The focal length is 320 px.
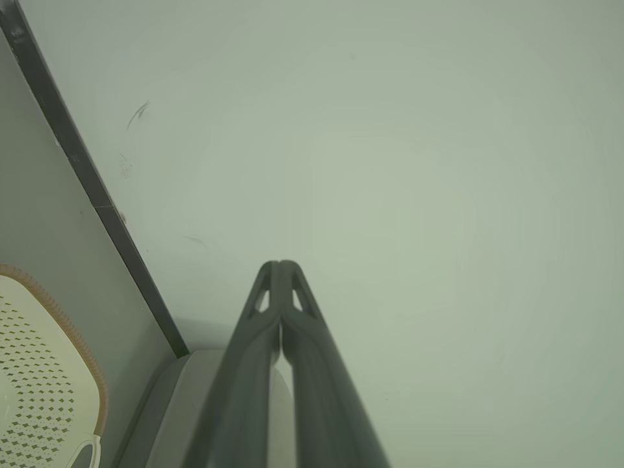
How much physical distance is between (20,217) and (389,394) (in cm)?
89.5

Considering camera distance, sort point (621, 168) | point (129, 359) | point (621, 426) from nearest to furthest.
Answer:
point (621, 168) → point (129, 359) → point (621, 426)

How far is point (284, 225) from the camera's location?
59.7cm

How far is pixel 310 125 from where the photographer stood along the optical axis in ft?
1.61

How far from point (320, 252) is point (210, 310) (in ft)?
1.03

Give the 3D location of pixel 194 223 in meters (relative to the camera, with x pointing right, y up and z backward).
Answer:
(-0.227, 0.020, -0.599)

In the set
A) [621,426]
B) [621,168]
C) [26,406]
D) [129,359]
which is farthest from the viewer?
[621,426]

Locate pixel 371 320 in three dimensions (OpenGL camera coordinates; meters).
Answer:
(0.130, -0.191, -0.717)

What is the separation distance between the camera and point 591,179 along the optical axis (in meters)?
0.49

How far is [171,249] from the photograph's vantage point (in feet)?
2.10

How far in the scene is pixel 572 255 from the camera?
570 mm

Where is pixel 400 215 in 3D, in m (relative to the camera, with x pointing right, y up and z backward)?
(0.153, 0.032, -0.568)

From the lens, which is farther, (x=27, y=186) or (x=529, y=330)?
(x=529, y=330)

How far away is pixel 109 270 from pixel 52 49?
403 mm

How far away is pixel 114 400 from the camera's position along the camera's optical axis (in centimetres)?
60.1

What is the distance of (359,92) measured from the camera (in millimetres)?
461

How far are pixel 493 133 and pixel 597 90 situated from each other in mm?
132

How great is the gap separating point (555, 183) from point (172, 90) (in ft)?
1.99

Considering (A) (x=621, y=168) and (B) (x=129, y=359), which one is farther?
(B) (x=129, y=359)

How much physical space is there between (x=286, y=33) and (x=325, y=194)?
0.25 meters

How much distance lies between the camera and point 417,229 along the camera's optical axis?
57.9cm

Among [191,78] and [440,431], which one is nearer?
[191,78]

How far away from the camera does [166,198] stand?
57.0 cm
